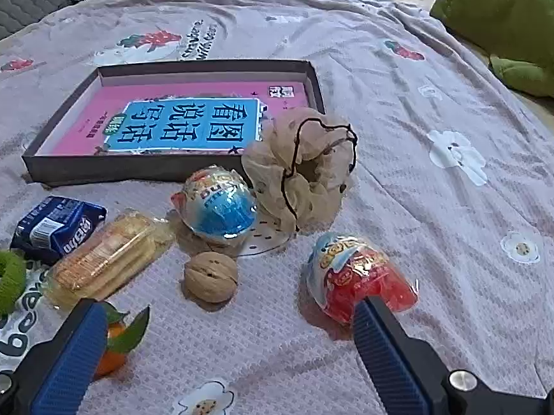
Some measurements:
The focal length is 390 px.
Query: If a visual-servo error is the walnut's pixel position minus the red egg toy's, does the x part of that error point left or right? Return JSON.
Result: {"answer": "left"}
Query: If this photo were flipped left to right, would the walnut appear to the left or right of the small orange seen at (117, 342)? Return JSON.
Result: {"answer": "left"}
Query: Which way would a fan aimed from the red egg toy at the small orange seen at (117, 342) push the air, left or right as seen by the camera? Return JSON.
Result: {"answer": "left"}
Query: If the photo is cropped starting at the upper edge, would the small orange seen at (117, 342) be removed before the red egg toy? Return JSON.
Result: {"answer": "no"}
